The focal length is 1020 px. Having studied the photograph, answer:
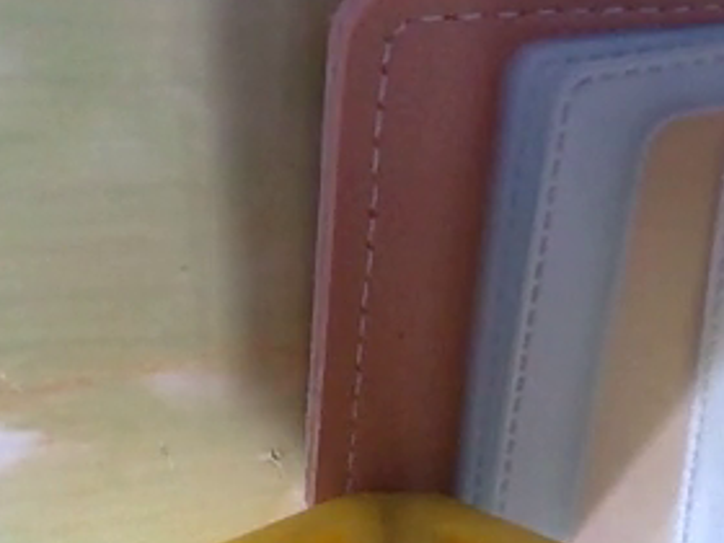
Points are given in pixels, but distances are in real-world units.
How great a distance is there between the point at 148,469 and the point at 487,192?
36 mm

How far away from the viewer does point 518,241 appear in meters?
0.085

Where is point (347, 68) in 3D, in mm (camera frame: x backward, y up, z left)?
(-73, 15, 1)

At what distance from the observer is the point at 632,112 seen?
0.268ft

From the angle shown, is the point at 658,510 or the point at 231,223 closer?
the point at 231,223

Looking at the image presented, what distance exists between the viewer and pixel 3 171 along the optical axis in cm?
6.9

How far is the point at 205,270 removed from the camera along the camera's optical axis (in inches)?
3.11

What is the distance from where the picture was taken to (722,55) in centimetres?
8.2

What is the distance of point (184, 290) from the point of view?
0.079 metres

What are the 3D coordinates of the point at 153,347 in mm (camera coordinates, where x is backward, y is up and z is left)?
(-81, -6, 16)

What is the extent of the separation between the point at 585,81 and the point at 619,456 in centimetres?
4.0

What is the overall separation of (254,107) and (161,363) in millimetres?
22

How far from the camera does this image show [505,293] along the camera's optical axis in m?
0.087

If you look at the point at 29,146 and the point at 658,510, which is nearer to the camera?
the point at 29,146

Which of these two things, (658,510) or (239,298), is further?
(658,510)

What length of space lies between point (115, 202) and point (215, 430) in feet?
0.077

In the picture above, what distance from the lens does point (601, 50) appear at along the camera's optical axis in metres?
0.079

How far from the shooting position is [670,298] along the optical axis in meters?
0.093

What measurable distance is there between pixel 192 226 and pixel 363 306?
1.6cm

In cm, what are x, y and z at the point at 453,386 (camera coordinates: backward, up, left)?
(-9.0, -1.0, -0.8)
